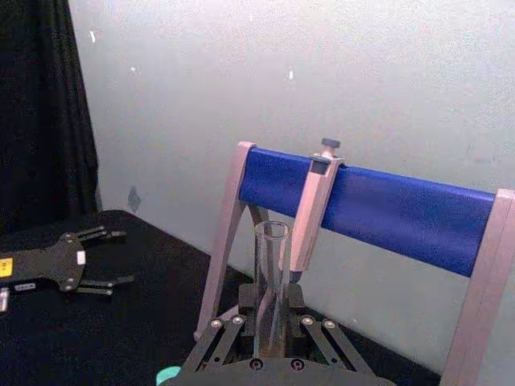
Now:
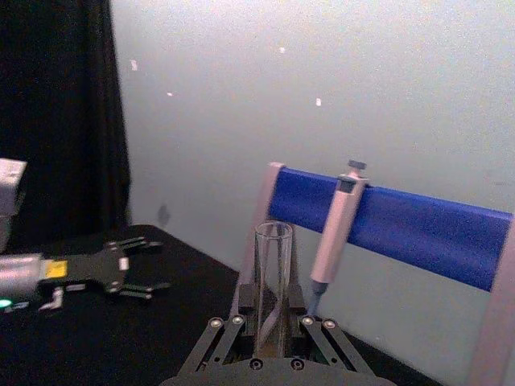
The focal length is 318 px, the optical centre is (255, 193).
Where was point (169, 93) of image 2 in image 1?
[132, 68]
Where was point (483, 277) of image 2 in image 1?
[464, 263]
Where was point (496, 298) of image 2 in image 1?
[476, 284]
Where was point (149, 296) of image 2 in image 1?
[109, 292]
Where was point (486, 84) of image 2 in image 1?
[468, 52]
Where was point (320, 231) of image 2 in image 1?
[293, 215]
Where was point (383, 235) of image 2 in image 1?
[359, 219]
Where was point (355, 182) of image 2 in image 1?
[328, 163]
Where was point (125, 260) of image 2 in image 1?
[82, 253]
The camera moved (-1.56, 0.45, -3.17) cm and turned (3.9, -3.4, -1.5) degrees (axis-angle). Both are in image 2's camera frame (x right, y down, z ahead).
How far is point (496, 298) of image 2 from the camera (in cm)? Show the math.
Match in image 1: (476, 284)
Lens distortion: small
With the camera's turn undone = (476, 284) rotated by (-3.9, 3.4, 1.5) degrees = (508, 319)
Parallax in y = 319 - 298 = 21 px
Pixels from centre = 319 - 193 = 126 px
Depth = (focal length · move down - pixels from centre · move ahead) / parallax = (318 · 0.45 - 126 · (-3.17)) / 21 = (143.1 - (-399.42)) / 21 = 542.52 / 21 = 25.8 cm
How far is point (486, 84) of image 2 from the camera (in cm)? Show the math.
Match in image 1: (468, 52)
Lens distortion: small
With the camera's turn undone = (468, 52) rotated by (-3.9, 3.4, 1.5) degrees = (494, 78)
Parallax in x = 494 - 486 = 8 px, too small to triangulate
Depth ≈ 34.6 cm
